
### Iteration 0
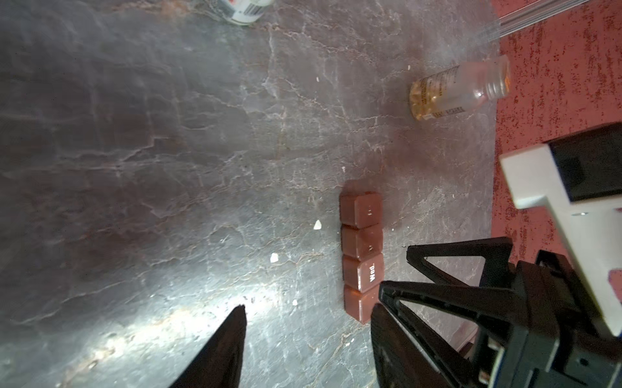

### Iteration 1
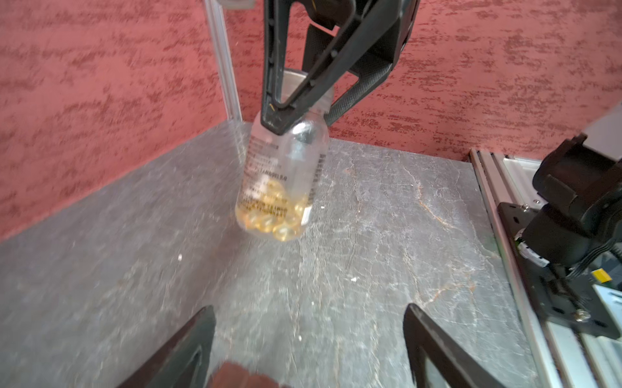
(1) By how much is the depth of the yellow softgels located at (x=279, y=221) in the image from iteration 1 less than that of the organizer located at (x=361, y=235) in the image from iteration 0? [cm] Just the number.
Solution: 6.5
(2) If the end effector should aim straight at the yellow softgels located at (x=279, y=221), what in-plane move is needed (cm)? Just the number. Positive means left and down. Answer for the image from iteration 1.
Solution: [1.7, -1.2]
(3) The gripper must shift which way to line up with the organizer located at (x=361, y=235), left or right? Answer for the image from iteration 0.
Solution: right
